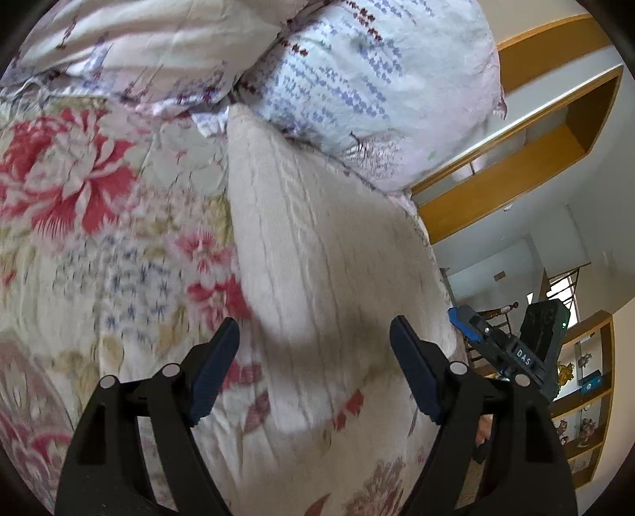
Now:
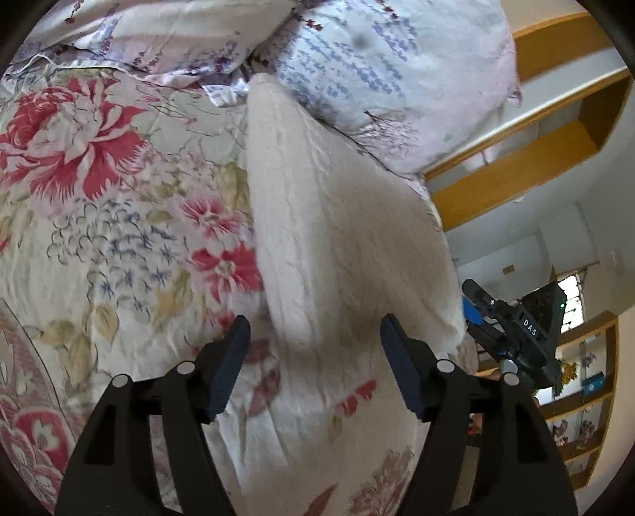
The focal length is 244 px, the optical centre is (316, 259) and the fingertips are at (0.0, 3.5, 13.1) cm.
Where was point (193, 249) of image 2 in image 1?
[188, 283]
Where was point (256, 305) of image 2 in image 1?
[247, 332]
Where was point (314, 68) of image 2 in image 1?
[300, 93]
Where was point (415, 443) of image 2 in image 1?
[406, 454]
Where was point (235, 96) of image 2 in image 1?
[223, 125]
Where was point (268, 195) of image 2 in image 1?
[249, 225]
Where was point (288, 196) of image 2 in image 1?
[268, 226]
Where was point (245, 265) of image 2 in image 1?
[235, 296]
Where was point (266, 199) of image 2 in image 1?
[247, 229]
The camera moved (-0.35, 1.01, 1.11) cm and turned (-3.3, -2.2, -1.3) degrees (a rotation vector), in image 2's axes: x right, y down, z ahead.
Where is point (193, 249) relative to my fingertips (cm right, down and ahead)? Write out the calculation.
Same point in image 1: (188, 283)
Lens distortion: too large to triangulate
Depth by eye ≈ 11.7 cm
Right of the camera ≈ -6.4 cm
Down from the camera ≈ -0.5 cm
Offset = (right, down, depth) − fingertips = (-6.4, -0.5, 11.7) − (0.0, 3.5, 13.1) = (-6.4, -4.0, -1.4) cm
Between the fingers? no
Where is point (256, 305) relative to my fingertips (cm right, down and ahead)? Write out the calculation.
Same point in image 1: (247, 332)
Lens distortion: too large to triangulate
Depth by eye ≈ 13.3 cm
Right of the camera ≈ -3.4 cm
Down from the camera ≈ 2.6 cm
Offset = (right, down, depth) − fingertips = (-3.4, 2.6, 13.3) − (0.0, 3.5, 13.1) = (-3.4, -0.9, 0.2) cm
Between the fingers? maybe
